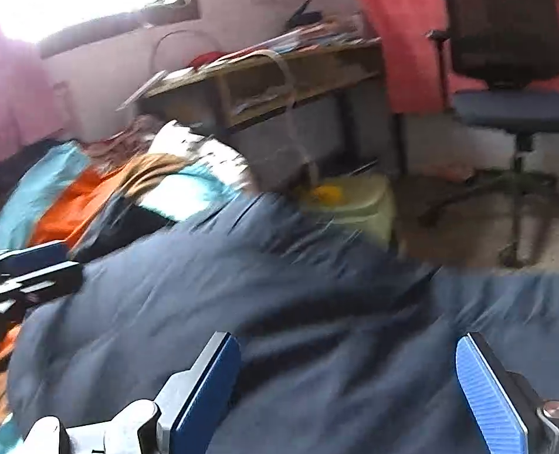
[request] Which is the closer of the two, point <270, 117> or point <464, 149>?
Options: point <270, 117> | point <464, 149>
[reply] point <270, 117>
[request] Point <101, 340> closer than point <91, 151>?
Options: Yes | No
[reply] Yes
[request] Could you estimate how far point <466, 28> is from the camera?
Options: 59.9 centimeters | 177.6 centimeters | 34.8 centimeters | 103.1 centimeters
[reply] 103.1 centimeters
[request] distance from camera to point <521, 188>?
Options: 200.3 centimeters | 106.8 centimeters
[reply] 106.8 centimeters
